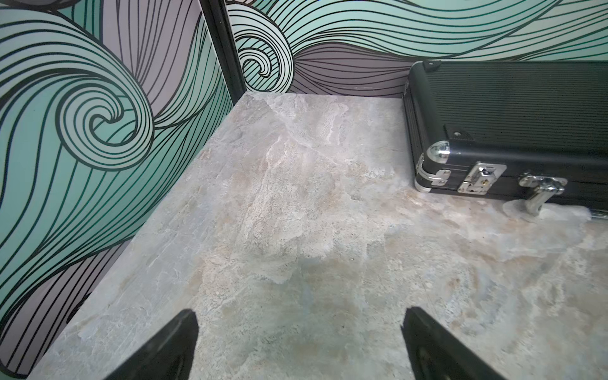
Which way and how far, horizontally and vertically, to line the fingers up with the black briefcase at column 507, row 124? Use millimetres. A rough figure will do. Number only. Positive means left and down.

(-216, -49)

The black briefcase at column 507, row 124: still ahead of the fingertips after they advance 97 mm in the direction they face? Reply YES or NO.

YES

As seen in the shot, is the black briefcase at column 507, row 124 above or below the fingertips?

above

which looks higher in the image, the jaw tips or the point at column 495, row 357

the jaw tips

